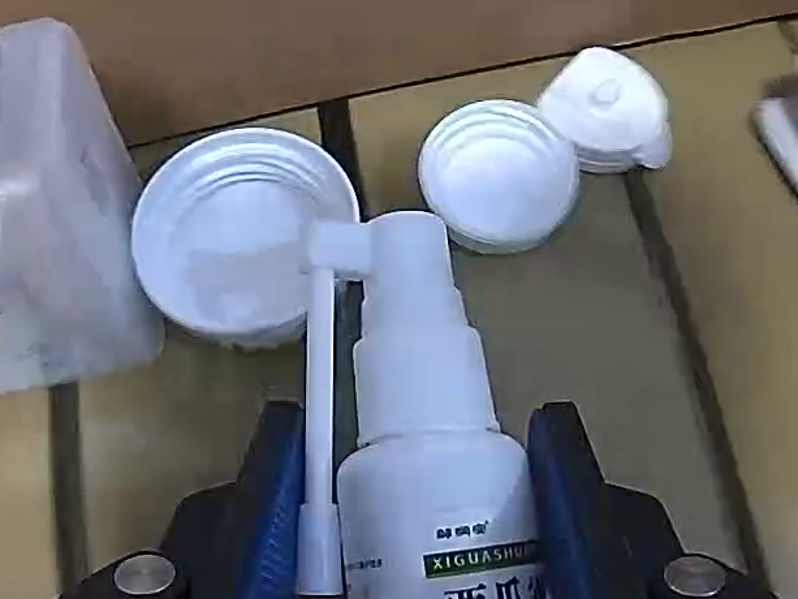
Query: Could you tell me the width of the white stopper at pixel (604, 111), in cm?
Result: 2.8
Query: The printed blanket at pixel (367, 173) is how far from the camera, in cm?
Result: no printed blanket in view
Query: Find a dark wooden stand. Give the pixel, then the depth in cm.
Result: no dark wooden stand in this image
